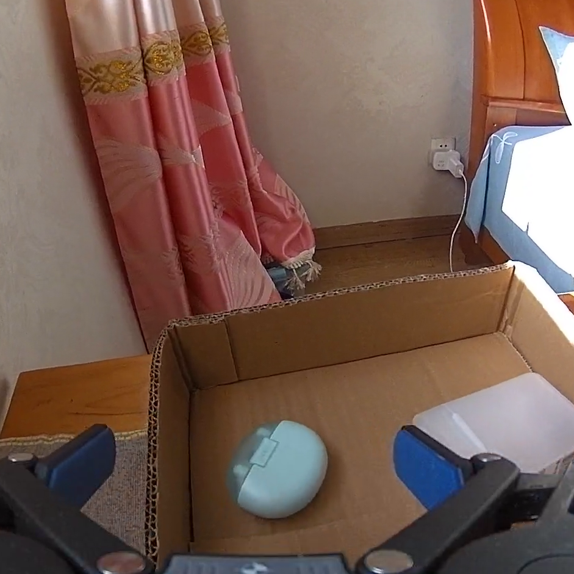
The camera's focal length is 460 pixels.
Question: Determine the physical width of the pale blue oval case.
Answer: Side to side, the width of the pale blue oval case is about 5.0 centimetres.

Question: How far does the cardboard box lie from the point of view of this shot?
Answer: Measured from the camera, the cardboard box is 28.7 centimetres away.

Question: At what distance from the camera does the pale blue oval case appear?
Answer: The picture puts the pale blue oval case at a depth of 22.7 centimetres.

